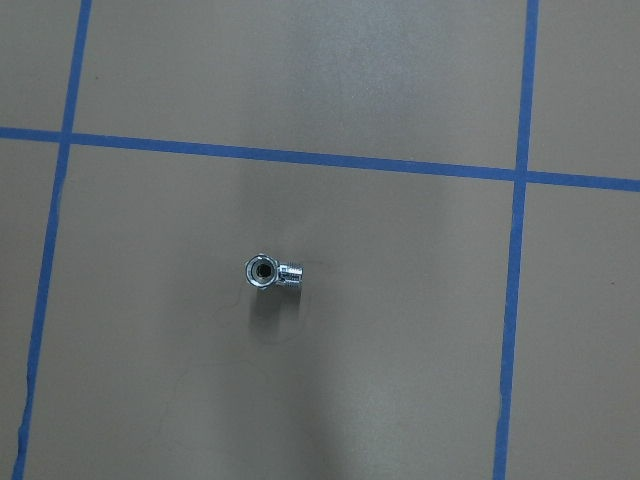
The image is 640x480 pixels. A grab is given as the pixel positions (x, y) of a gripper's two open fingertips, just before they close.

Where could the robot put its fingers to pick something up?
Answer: [[268, 301], [286, 247]]

